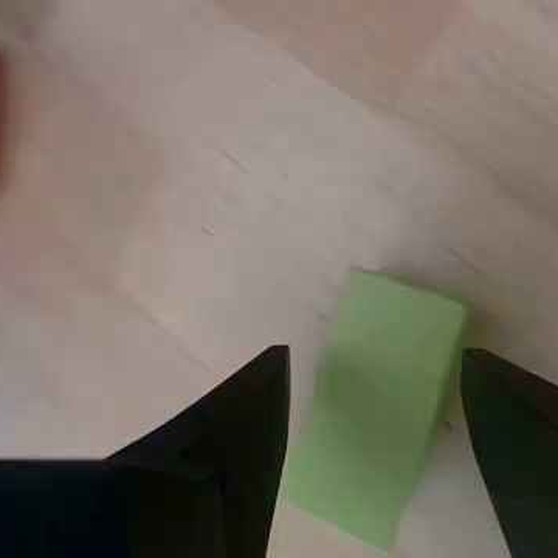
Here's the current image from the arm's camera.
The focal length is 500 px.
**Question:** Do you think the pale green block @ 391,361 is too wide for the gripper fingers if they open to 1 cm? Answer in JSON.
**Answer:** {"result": true}

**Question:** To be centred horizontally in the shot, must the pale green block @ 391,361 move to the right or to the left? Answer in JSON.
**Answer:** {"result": "left"}

